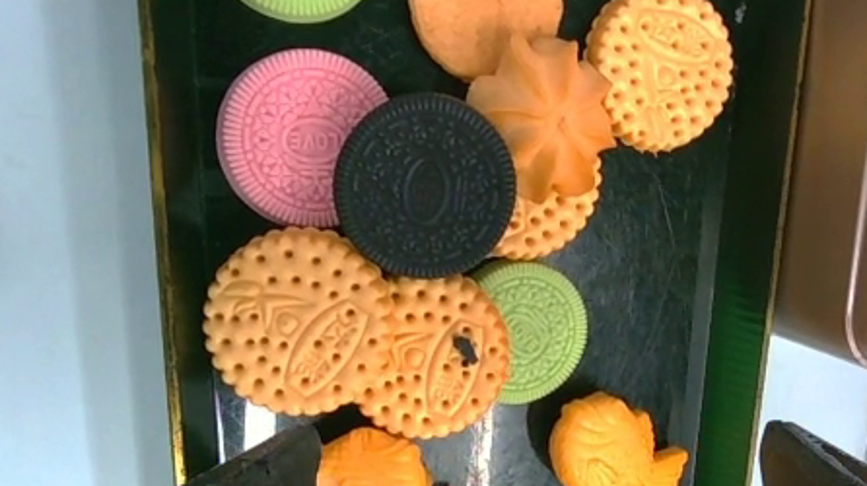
If I poke the orange cookie at (659, 41) on its right side, will it slide toward the centre of the photo?
Answer:
Yes.
Suppose a sheet of paper hides the photo's left half. Would most of the tray at (671, 261) be hidden?
Answer:
No.
After a horizontal flip (left swapped with right), which half of the image would the part of the tray at (671, 261) be in, left or right?
Answer:
Left.
Would the orange cookie at (659, 41) be cut away before the middle if you cropped the photo bit by bit from its left side?
Answer:
No.
